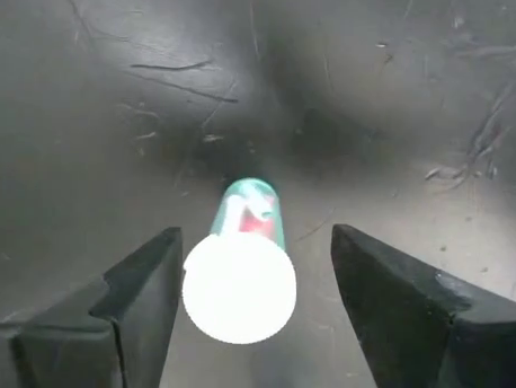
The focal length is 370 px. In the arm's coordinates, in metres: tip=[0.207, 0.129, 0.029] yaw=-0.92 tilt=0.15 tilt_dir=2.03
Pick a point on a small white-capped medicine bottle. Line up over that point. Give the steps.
Small white-capped medicine bottle: at (240, 278)
Going straight down, the gripper lands at: (265, 244)
Offset right in the picture ≈ -0.005 m
Offset up in the picture ≈ 0.000 m
Picture right, in the arm's axes = (cos(yaw), sin(yaw)) = (cos(-0.92), sin(-0.92)) = (0.606, -0.796)
Picture up, in the arm's axes = (-sin(yaw), cos(yaw)) = (0.796, 0.606)
Move = offset right × picture right + offset up × picture up = -0.005 × (0.606, -0.796) + 0.000 × (0.796, 0.606) = (-0.003, 0.004) m
New position = tip + move = (0.207, 0.129) + (-0.003, 0.004) = (0.204, 0.133) m
Length of the move = √((-0.003)² + 0.004²) = 0.005 m
Already lined up (within 0.02 m)? 0.005 < 0.02, so yes
